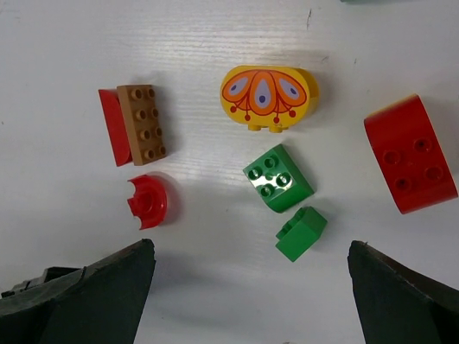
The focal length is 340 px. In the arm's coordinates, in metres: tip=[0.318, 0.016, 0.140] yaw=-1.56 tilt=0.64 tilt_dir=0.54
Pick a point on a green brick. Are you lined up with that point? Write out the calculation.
Green brick: pixel (278, 181)
Going straight down, the gripper lands at: (315, 177)
Gap right in the picture ≈ -0.024 m
Gap up in the picture ≈ -0.001 m
Picture right, in the arm's axes = (cos(yaw), sin(yaw)) = (cos(-1.56), sin(-1.56)) = (0.011, -1.000)
Picture up, in the arm's axes = (-sin(yaw), cos(yaw)) = (1.000, 0.011)
Move = gap right · picture right + gap up · picture up = -0.024 · (0.011, -1.000) + (-0.001) · (1.000, 0.011) = (-0.001, 0.024) m
Goal = tip + move = (0.318, 0.016) + (-0.001, 0.024) = (0.317, 0.040) m
Distance to move = √((-0.001)² + 0.024²) = 0.024 m
Lined up (within 0.02 m)? 0.024 ≥ 0.02, so no
